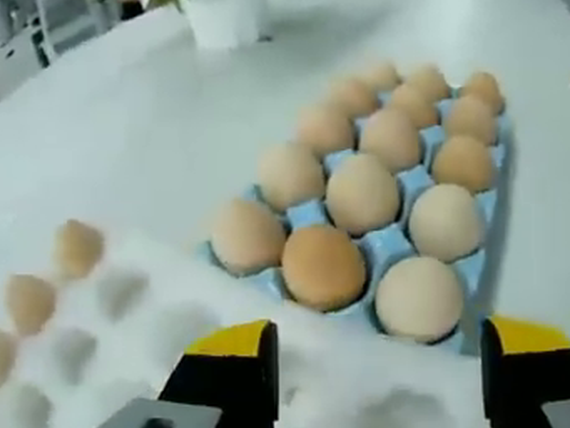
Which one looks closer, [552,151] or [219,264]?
[219,264]

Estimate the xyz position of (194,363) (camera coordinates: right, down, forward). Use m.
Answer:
(-0.027, 0.042, 0.091)

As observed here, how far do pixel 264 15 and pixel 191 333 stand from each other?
513mm

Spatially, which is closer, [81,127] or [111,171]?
[111,171]

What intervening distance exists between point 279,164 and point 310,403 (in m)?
0.132

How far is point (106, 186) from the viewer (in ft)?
1.021

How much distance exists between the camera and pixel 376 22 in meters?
0.509

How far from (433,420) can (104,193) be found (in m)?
0.310

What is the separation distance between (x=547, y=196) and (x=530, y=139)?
0.244 ft

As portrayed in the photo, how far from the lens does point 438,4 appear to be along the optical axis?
56.9cm

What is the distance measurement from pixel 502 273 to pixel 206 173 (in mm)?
238

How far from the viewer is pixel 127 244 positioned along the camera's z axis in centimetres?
20.9

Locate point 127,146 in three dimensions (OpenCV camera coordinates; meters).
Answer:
(-0.174, -0.065, 0.355)

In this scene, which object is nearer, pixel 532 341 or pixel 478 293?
pixel 532 341

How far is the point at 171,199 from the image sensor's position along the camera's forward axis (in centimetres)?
28.2

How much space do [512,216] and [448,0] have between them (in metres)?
0.624

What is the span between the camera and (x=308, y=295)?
0.160 m

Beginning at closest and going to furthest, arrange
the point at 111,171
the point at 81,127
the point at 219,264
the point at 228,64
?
the point at 219,264
the point at 111,171
the point at 81,127
the point at 228,64

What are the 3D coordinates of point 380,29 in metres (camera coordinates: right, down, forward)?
(0.140, -0.287, 0.484)

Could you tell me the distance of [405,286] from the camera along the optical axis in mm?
144

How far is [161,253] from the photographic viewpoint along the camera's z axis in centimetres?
20.1

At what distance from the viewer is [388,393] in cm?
12.6

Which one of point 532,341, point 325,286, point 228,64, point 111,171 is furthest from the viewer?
point 228,64
